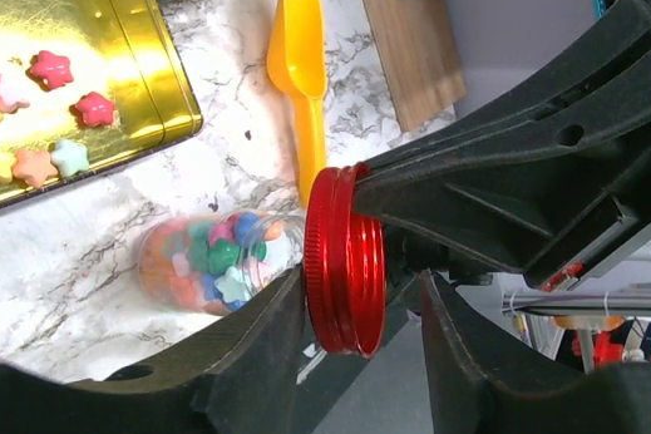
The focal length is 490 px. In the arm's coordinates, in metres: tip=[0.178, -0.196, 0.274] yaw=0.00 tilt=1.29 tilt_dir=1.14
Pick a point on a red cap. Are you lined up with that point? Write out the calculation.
Red cap: pixel (345, 267)
Going straight down, the gripper lands at: (17, 295)
Error right in the image ≈ -0.004 m
Error up in the image ≈ 0.003 m
Image right, in the arm's axes = (cos(yaw), sin(yaw)) = (cos(0.00), sin(0.00)) = (1.000, 0.000)
Image up, in the arm's axes = (-sin(yaw), cos(yaw)) = (0.000, 1.000)
Move = error right * image right + error up * image up = -0.004 * (1.000, 0.000) + 0.003 * (0.000, 1.000) = (-0.004, 0.003) m
Target = tip + move = (0.178, -0.196) + (-0.004, 0.003) = (0.174, -0.193) m
Distance to move = sqrt((-0.004)^2 + 0.003^2) = 0.005 m
Lined up (within 0.02 m)? 0.005 < 0.02, so yes
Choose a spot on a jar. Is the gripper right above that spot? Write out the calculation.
Jar: pixel (206, 264)
Going straight down, the gripper lands at: (17, 295)
Error right in the image ≈ 0.072 m
Error up in the image ≈ 0.020 m
Image right, in the arm's axes = (cos(yaw), sin(yaw)) = (cos(0.00), sin(0.00)) = (1.000, 0.000)
Image up, in the arm's axes = (-sin(yaw), cos(yaw)) = (0.000, 1.000)
Move = error right * image right + error up * image up = 0.072 * (1.000, 0.000) + 0.020 * (0.000, 1.000) = (0.072, 0.020) m
Target = tip + move = (0.178, -0.196) + (0.072, 0.020) = (0.250, -0.176) m
Distance to move = sqrt(0.072^2 + 0.020^2) = 0.075 m
Lined up (within 0.02 m)? 0.075 >= 0.02, so no
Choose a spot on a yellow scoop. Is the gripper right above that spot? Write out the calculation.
Yellow scoop: pixel (297, 73)
Going straight down, the gripper lands at: (17, 295)
Error right in the image ≈ 0.185 m
Error up in the image ≈ 0.209 m
Image right, in the arm's axes = (cos(yaw), sin(yaw)) = (cos(0.00), sin(0.00)) = (1.000, 0.000)
Image up, in the arm's axes = (-sin(yaw), cos(yaw)) = (0.000, 1.000)
Move = error right * image right + error up * image up = 0.185 * (1.000, 0.000) + 0.209 * (0.000, 1.000) = (0.185, 0.209) m
Target = tip + move = (0.178, -0.196) + (0.185, 0.209) = (0.363, 0.013) m
Distance to move = sqrt(0.185^2 + 0.209^2) = 0.279 m
Lined up (within 0.02 m)? 0.279 >= 0.02, so no
